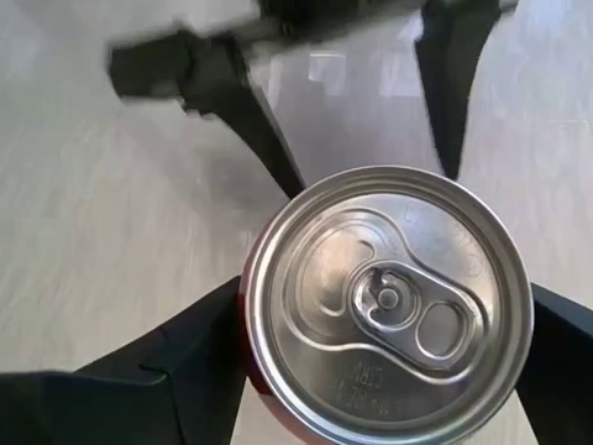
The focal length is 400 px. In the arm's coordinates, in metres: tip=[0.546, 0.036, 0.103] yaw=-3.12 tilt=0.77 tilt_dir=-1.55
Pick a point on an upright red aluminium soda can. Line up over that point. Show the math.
Upright red aluminium soda can: at (386, 303)
Spot straight below the gripper: (375, 291)
Gap right in the image: about 0.002 m
Gap up in the image: about -0.006 m
Image right, in the arm's axes = (cos(yaw), sin(yaw)) = (cos(-3.12), sin(-3.12)) = (-1.000, -0.022)
Image up, in the arm's axes = (-sin(yaw), cos(yaw)) = (0.022, -1.000)
Move = gap right * image right + gap up * image up = 0.002 * (-1.000, -0.022) + (-0.006) * (0.022, -1.000) = (-0.002, 0.006) m
Goal = tip + move = (0.546, 0.036) + (-0.002, 0.006) = (0.544, 0.042) m
Length of the move = sqrt((-0.002)^2 + 0.006^2) = 0.006 m
Lined up to begin with (within 0.02 m)? 0.006 < 0.02, so yes
